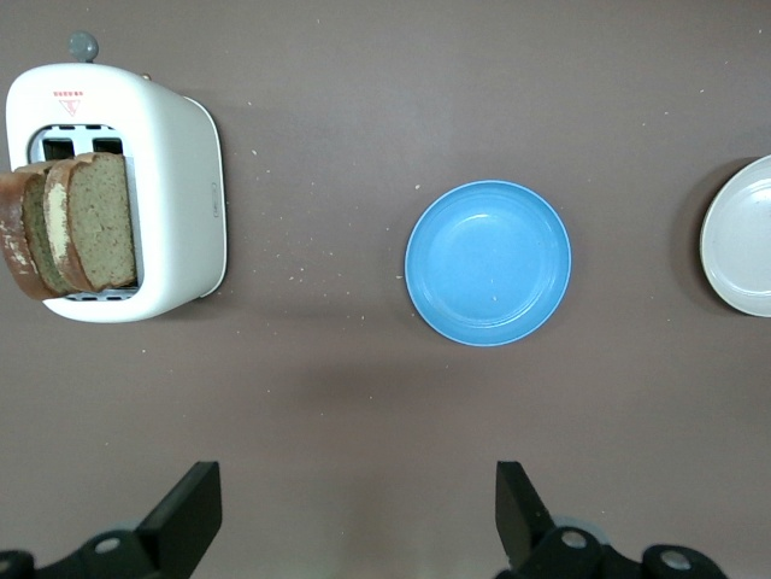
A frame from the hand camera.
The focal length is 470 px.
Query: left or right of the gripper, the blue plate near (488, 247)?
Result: right
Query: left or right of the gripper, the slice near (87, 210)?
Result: left
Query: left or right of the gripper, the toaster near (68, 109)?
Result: left
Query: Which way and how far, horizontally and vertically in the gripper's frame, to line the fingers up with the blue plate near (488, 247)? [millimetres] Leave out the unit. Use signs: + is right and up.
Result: 129, 83
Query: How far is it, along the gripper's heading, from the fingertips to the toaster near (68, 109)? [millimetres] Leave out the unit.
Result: 236
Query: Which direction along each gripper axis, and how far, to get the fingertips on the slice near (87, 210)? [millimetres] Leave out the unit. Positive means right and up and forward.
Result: -219, 109, 195
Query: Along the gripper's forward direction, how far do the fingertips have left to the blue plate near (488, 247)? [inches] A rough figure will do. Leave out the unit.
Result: 16
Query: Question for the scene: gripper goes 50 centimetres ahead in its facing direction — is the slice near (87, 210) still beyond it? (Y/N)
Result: N
